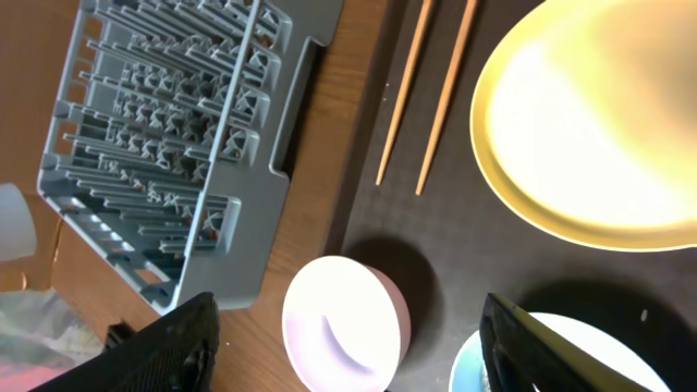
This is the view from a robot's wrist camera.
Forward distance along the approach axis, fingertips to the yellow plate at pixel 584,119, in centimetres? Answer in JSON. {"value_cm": 17.5}
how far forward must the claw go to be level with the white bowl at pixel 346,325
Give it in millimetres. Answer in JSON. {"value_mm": 182}
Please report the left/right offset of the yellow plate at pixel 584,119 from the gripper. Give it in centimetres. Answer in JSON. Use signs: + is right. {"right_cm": 16.6}
